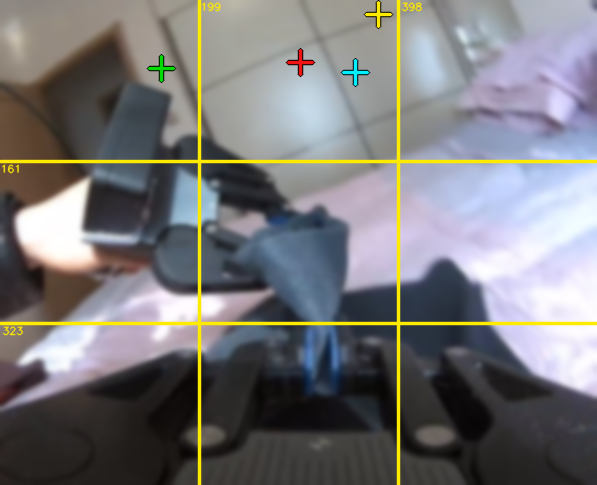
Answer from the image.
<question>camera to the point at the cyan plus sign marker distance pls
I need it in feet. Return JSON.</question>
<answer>{"estimate_ft": 7.4}</answer>
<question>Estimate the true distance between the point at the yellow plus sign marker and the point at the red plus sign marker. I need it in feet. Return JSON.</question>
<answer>{"estimate_ft": 2.0}</answer>
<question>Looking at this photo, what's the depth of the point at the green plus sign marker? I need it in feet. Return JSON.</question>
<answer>{"estimate_ft": 7.5}</answer>
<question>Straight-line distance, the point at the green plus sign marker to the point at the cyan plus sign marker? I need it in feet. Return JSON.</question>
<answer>{"estimate_ft": 4.2}</answer>
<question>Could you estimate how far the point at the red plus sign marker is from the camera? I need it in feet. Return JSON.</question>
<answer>{"estimate_ft": 7.5}</answer>
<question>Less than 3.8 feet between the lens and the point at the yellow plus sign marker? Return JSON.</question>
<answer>{"estimate": false}</answer>
